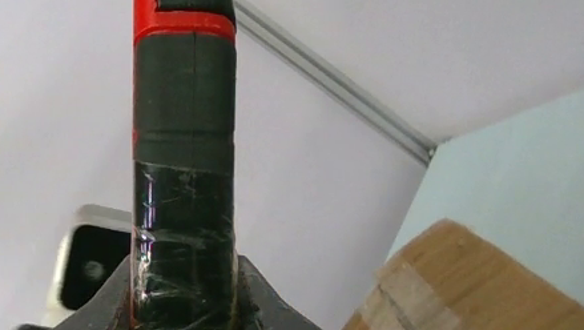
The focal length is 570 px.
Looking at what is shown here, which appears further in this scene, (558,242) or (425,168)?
(425,168)

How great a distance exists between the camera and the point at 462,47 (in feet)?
2.744

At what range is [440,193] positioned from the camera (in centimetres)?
90.2

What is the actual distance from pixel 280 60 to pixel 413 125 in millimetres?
250

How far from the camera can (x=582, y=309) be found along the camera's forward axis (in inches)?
11.44

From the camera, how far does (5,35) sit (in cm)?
77.5

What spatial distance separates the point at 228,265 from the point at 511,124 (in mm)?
838

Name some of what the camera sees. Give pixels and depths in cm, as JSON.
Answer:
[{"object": "red-and-black utility knife", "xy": [185, 81], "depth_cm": 9.0}]

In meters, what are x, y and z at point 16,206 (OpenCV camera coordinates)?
(-0.375, 0.056, 0.730)

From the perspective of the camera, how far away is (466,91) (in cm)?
90.3

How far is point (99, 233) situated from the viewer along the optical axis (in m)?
0.231

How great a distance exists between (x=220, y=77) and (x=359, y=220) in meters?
0.908

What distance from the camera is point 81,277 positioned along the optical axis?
228 millimetres

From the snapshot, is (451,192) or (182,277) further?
(451,192)

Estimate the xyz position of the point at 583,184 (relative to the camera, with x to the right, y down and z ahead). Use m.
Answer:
(0.306, 0.023, 0.672)

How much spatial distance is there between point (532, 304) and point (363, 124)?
2.405ft

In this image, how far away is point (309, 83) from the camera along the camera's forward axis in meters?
1.001

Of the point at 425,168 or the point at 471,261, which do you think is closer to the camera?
the point at 471,261
